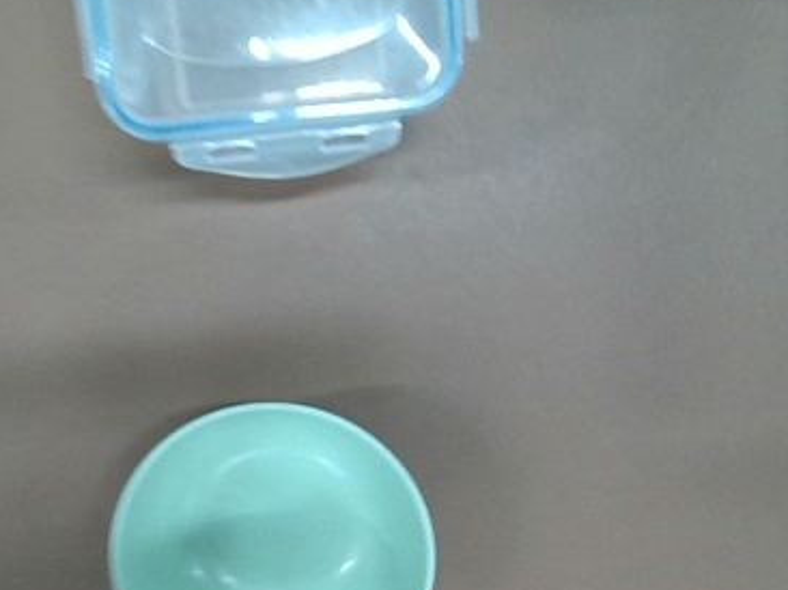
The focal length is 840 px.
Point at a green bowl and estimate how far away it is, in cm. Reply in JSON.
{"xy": [270, 532], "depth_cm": 39.9}
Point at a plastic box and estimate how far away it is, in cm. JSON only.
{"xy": [265, 37], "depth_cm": 31.9}
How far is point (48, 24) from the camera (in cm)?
35.9
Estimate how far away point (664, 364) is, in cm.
38.4
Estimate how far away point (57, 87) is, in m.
0.364
